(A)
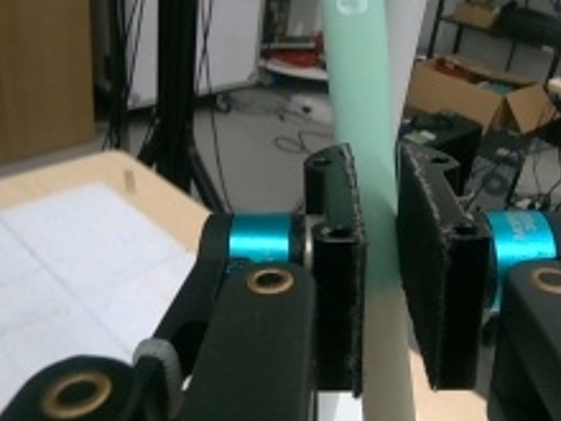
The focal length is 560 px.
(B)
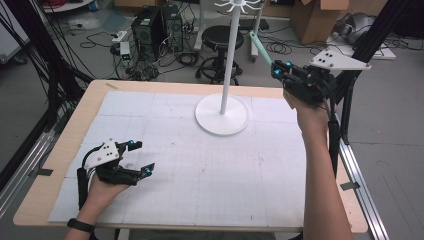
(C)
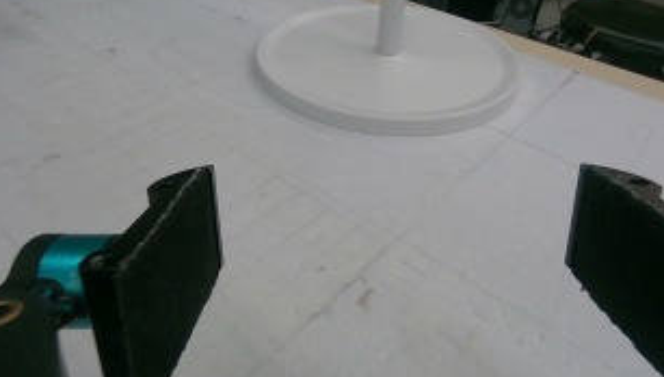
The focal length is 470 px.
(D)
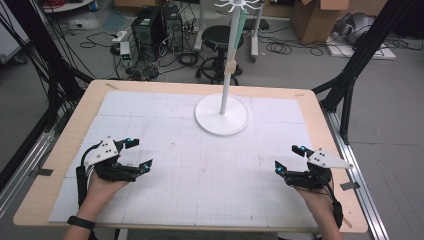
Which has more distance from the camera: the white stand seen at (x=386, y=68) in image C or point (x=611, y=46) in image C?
point (x=611, y=46) in image C
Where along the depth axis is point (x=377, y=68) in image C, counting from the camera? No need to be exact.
roughly 0.3 meters
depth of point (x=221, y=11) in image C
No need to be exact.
roughly 0.5 meters
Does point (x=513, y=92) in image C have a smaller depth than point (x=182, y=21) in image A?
yes
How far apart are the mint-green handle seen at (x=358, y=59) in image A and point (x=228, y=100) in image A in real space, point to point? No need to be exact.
roughly 2.7 meters
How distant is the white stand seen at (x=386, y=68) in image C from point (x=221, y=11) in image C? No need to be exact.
roughly 0.2 meters
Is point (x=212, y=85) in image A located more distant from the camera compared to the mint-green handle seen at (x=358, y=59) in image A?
yes
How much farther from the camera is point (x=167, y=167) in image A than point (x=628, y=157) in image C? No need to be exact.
1.3 meters
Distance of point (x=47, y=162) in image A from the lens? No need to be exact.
roughly 2.1 meters
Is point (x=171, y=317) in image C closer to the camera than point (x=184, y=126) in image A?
yes
